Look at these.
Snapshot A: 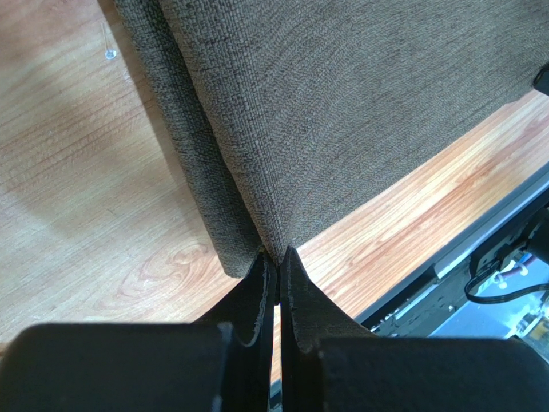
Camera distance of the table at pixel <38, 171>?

111 mm.

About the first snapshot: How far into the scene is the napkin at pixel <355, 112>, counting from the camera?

163 mm.

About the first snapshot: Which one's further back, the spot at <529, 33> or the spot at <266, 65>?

The spot at <529, 33>.

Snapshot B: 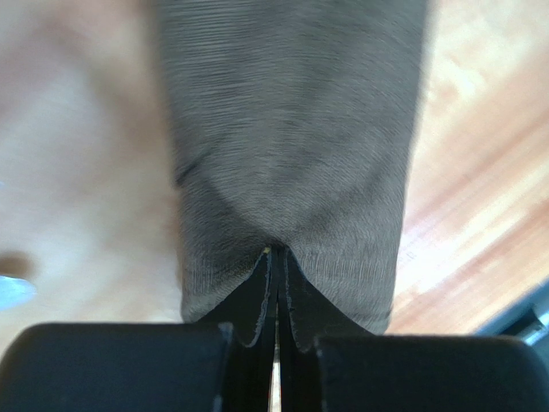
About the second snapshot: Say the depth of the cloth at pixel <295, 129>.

134 mm.

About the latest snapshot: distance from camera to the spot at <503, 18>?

139 mm.

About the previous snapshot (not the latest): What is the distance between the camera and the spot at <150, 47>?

107 mm.

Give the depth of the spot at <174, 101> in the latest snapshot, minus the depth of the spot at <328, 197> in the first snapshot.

-55 mm.

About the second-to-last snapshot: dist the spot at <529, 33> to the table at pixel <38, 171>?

241 mm.

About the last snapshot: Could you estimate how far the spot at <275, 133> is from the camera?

133 mm.

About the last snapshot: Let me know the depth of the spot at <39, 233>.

127 mm.

